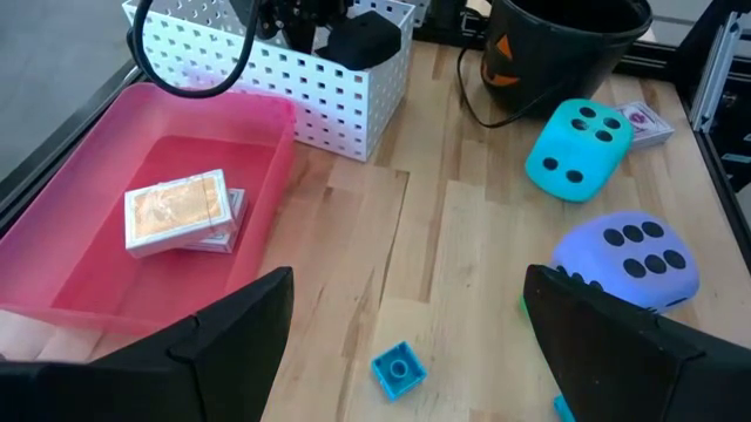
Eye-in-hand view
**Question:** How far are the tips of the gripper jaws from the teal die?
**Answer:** 33.8 cm

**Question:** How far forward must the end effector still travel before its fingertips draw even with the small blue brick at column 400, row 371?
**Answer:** 14.3 cm

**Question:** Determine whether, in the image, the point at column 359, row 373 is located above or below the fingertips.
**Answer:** below

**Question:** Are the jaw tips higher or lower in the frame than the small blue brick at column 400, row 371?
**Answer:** higher

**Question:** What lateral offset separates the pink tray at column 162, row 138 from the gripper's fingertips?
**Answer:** 27.0 cm to the left

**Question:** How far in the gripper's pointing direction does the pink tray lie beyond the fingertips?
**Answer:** 35.7 cm

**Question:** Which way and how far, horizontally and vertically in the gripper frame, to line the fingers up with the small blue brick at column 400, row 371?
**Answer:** 0.7 cm to the right, 16.4 cm down

